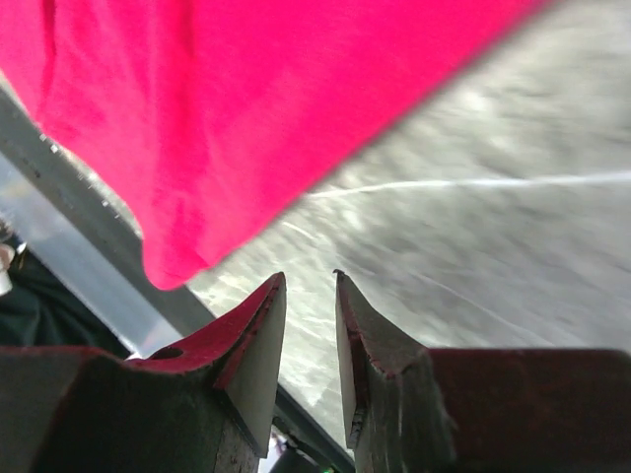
Estimate the extra distance from the camera to the point at (99, 224) compared with the point at (450, 187).
Answer:
~218 mm
Distance between the point at (581, 160) and the point at (562, 163) please
Answer:
~4 mm
Find the distance between the point at (581, 160) and the camera.
Answer:
~85 mm
Can you tell me whether the point at (562, 163) or the point at (89, 216) is closer to the camera?
Answer:
the point at (562, 163)
Depth-wise, the point at (260, 208) or the point at (413, 231): which comes first?
Answer:
the point at (413, 231)
Next, the distance between the point at (260, 208) and the point at (89, 216).
Answer:
~245 mm
